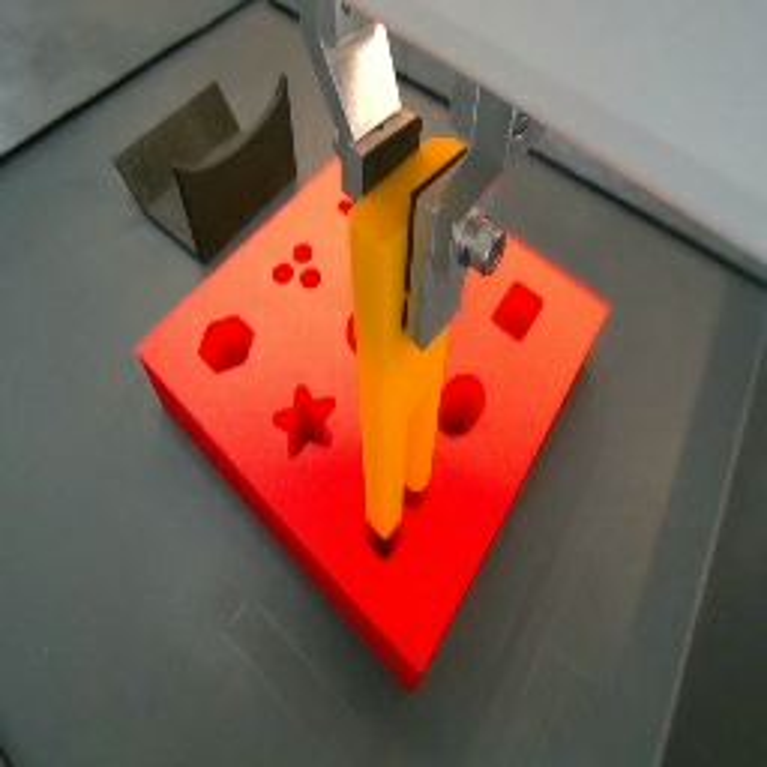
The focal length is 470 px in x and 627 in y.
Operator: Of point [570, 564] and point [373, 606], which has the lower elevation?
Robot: point [570, 564]
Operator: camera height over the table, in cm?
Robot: about 28.9 cm
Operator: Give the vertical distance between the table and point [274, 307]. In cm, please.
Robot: about 4.8 cm
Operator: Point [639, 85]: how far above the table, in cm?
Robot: about 25.7 cm
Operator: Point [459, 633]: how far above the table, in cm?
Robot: about 0.0 cm
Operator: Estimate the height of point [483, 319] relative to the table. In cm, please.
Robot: about 4.8 cm
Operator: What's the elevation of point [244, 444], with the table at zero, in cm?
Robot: about 4.8 cm
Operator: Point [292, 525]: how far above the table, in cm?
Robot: about 4.8 cm
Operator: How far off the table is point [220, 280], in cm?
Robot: about 4.9 cm
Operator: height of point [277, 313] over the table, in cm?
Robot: about 4.8 cm
